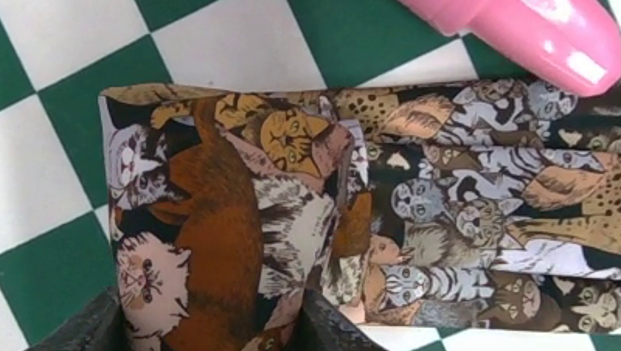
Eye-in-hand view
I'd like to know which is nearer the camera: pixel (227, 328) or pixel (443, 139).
Pixel (227, 328).

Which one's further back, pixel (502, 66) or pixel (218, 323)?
I think pixel (502, 66).

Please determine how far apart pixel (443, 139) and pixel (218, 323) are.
Just about 8.7 cm.

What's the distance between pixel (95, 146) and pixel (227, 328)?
Roughly 8.7 cm.

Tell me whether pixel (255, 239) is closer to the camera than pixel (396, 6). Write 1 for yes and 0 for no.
1

